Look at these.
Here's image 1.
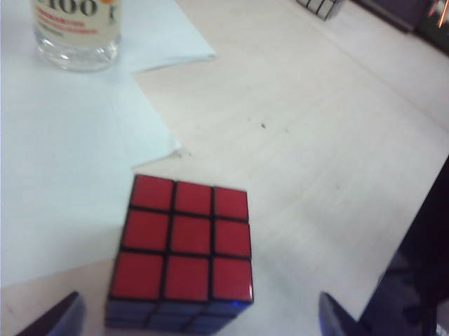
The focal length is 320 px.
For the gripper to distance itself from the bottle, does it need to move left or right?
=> right
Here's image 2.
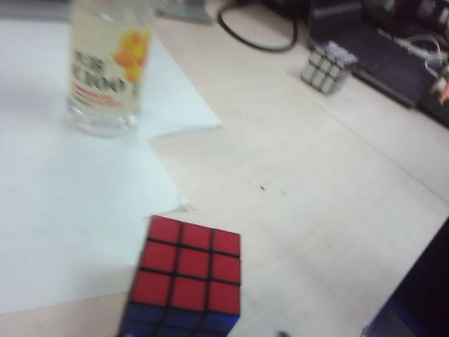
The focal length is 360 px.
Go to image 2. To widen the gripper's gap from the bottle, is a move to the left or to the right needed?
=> right
